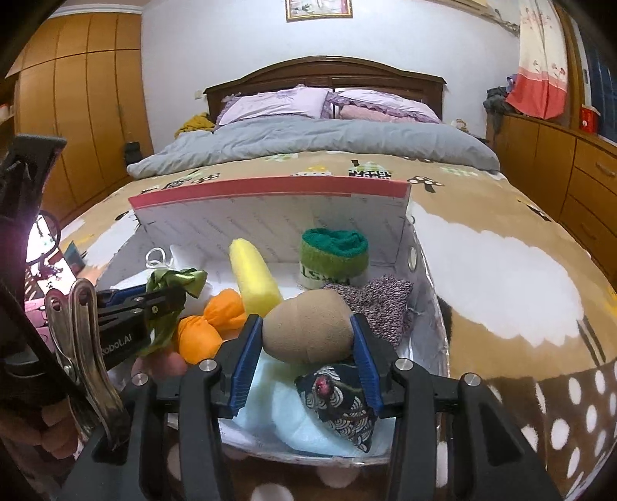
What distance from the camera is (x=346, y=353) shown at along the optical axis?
107 millimetres

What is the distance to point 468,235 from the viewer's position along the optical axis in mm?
287

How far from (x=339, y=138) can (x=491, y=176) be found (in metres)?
0.552

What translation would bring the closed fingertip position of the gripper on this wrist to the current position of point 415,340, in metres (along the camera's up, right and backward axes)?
(-0.018, 0.071, -0.014)

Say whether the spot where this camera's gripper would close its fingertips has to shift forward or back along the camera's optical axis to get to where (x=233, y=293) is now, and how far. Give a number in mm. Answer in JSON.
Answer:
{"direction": "forward", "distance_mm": 42}

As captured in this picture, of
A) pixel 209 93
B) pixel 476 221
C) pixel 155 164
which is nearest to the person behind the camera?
pixel 476 221

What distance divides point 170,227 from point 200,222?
0.146ft

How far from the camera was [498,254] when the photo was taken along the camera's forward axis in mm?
247

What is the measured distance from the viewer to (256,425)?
0.336 feet

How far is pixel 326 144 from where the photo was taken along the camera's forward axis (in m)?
0.758

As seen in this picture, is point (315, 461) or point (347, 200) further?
point (347, 200)

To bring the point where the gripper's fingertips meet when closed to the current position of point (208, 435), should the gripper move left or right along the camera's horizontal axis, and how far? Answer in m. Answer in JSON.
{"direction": "left", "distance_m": 0.027}

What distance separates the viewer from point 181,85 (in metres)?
1.670

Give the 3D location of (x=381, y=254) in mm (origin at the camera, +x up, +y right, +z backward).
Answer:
(5, 64, -202)

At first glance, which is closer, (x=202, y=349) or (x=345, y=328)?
(x=345, y=328)

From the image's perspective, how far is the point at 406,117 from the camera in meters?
1.126

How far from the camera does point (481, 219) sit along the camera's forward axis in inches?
12.89

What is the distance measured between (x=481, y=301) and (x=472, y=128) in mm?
2188

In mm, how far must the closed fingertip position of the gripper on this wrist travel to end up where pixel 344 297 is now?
31

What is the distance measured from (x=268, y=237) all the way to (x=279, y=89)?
6.701 feet

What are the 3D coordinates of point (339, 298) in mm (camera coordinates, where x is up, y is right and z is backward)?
(-20, 16, -121)

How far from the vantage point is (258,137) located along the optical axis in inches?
33.47

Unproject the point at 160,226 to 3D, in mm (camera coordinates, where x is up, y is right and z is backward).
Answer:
(36, -164, -224)

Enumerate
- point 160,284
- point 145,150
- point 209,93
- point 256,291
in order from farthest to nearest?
1. point 145,150
2. point 209,93
3. point 160,284
4. point 256,291

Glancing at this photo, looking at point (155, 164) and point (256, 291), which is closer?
point (256, 291)

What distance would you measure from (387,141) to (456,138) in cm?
27.7

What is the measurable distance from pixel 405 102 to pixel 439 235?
4.466ft
